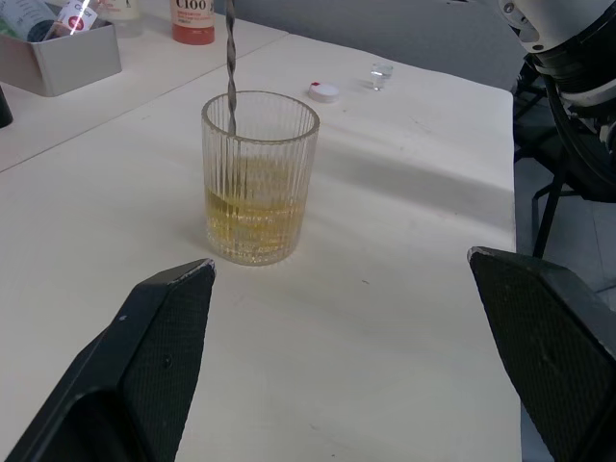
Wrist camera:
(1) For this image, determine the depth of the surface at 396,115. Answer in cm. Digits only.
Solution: 47.5
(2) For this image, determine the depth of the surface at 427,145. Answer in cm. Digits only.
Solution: 42.6
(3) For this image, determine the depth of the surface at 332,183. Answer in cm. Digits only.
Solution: 34.6
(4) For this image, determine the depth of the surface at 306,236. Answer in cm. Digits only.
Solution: 28.9
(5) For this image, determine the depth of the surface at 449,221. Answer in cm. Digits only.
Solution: 32.5
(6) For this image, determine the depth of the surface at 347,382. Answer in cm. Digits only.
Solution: 20.3
